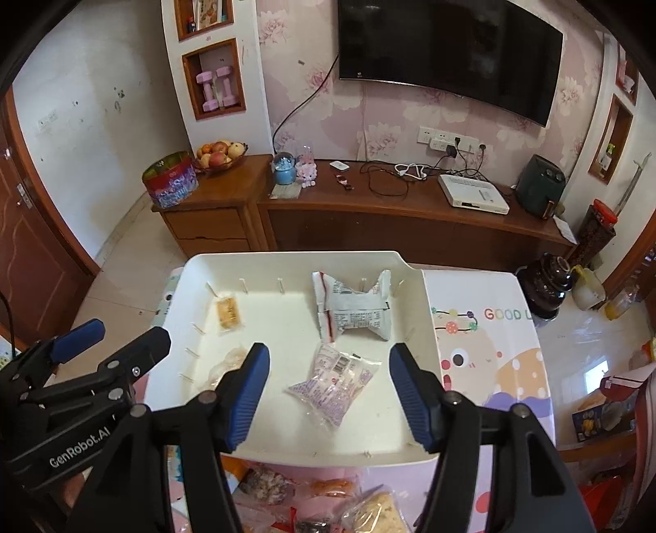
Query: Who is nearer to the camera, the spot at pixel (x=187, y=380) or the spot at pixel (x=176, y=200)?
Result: the spot at pixel (x=187, y=380)
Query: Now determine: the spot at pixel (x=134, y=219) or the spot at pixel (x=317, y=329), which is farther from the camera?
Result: the spot at pixel (x=134, y=219)
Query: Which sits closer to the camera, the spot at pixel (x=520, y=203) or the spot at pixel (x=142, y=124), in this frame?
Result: the spot at pixel (x=520, y=203)
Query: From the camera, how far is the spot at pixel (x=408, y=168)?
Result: about 45.2 inches
